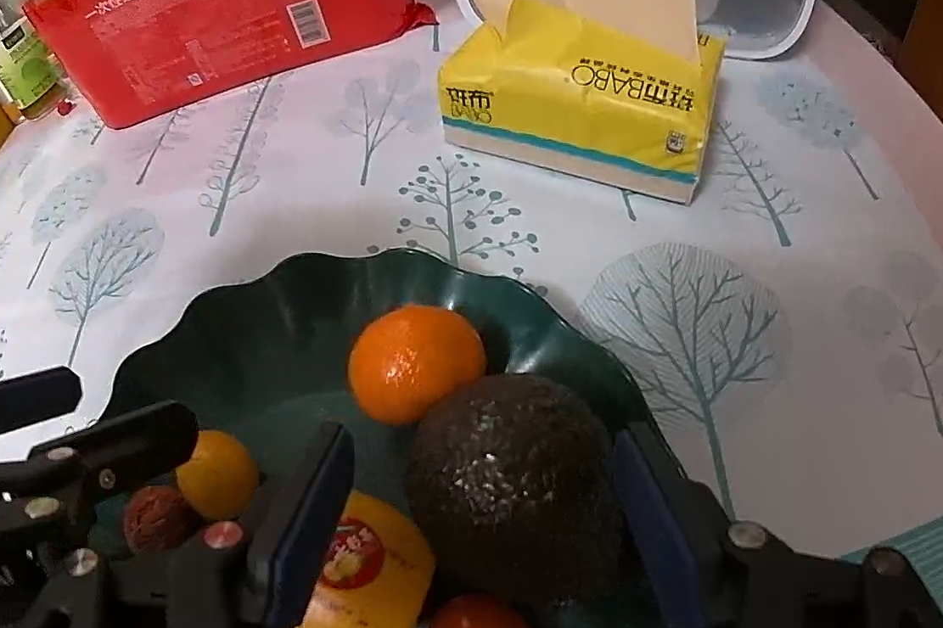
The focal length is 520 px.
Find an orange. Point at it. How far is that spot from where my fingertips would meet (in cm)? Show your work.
Where the fingertips would meet: pixel (487, 439), depth ≈ 12.9 cm
Orange: pixel (415, 363), depth ≈ 15.6 cm
Forward = object depth - fingertip depth = 15.6 - 12.9 = 2.7 cm
Right of the fingertips ≈ -2.2 cm
Down from the fingertips ≈ -1.6 cm
Straight-line distance = √(forward² + right² + down²) = √(2.7² + (-2.2)² + (-1.6)²) = 3.8 cm
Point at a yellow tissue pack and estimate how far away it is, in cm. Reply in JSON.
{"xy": [582, 95], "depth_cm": 21.5}
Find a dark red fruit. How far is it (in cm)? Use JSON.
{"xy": [154, 519], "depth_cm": 14.4}
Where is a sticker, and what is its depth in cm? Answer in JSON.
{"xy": [353, 556], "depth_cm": 11.2}
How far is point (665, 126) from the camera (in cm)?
20.6
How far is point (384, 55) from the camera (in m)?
0.34
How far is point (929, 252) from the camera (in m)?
0.21
